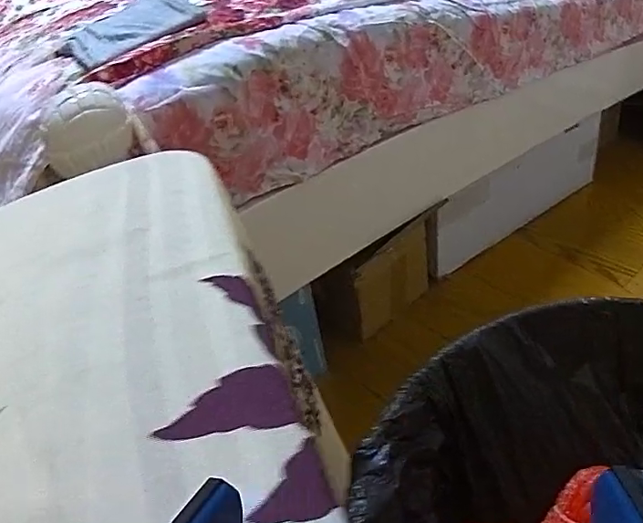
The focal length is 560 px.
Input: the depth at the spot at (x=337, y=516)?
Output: Maybe 0.146 m.
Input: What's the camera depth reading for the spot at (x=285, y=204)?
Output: Maybe 0.746 m.
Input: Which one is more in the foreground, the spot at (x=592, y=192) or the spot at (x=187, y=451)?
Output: The spot at (x=187, y=451), by the look of it.
